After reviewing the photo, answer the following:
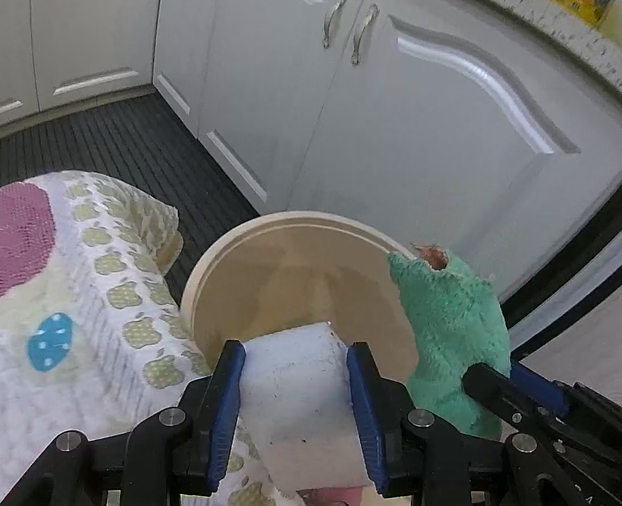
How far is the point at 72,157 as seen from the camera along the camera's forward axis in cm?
91.9

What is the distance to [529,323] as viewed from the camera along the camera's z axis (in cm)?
37.6

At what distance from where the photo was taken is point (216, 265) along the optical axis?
307 millimetres

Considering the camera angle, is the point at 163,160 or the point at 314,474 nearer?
the point at 314,474

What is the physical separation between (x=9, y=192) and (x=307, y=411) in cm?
27.5

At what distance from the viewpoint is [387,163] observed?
54.9cm

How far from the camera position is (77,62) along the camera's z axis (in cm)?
91.7

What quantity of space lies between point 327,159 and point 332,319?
1.034 feet

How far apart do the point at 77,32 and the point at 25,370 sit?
1247mm

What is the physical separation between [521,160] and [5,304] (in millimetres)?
525

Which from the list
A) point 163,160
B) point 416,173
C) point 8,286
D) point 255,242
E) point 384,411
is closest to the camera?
point 384,411

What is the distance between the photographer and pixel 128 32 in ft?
3.167

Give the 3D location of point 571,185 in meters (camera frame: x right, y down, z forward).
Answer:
(0.314, -0.084, 0.334)

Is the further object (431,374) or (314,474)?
(431,374)

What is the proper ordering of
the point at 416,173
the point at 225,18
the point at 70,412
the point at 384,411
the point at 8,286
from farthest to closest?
1. the point at 225,18
2. the point at 416,173
3. the point at 8,286
4. the point at 70,412
5. the point at 384,411

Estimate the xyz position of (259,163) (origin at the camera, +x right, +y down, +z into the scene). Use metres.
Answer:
(-0.124, -0.218, 0.832)

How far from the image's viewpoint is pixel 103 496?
0.059m

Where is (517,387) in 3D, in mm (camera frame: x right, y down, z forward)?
(102, 64, 142)

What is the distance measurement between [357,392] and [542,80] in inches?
16.42

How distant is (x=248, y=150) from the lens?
84.4cm

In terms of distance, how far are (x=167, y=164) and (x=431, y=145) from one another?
32.27 inches

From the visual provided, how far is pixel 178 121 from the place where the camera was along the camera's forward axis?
3.809ft

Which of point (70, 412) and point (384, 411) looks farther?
point (70, 412)
